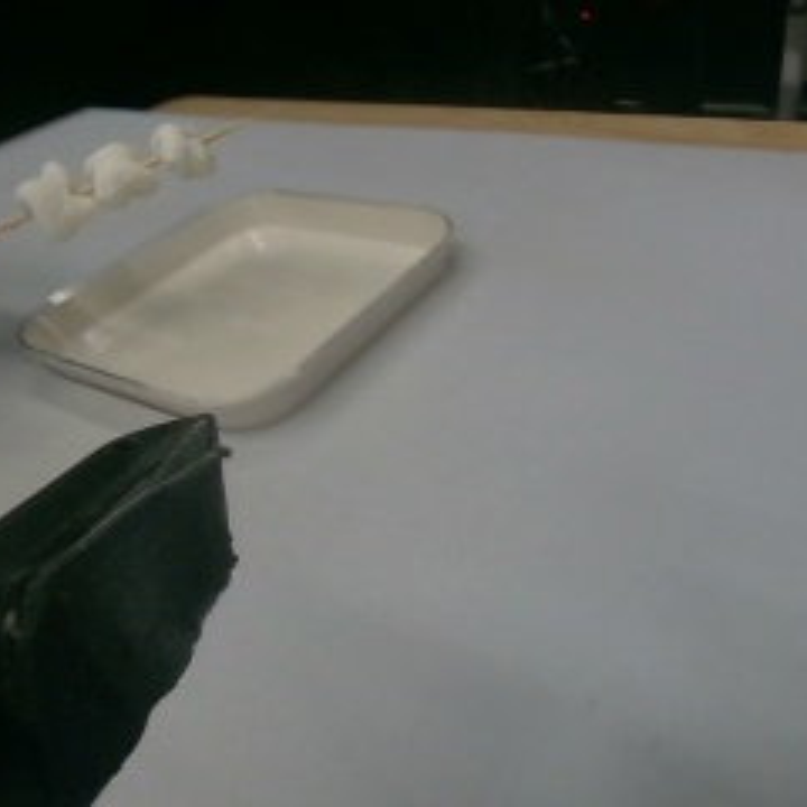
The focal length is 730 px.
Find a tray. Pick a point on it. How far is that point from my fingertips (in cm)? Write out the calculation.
Where the fingertips would meet: at (564, 445), depth ≈ 11.2 cm
Tray: at (351, 344), depth ≈ 27.8 cm
Ahead = object depth - fingertip depth = 27.8 - 11.2 = 16.6 cm
Right of the fingertips ≈ -6.8 cm
Down from the fingertips ≈ -2.9 cm
Distance = √(ahead² + right² + down²) = √(16.6² + (-6.8)² + (-2.9)²) = 18.2 cm
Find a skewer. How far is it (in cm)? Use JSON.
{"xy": [112, 173], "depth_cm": 28.2}
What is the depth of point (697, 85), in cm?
166.2
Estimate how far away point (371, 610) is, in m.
0.196
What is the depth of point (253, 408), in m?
0.252
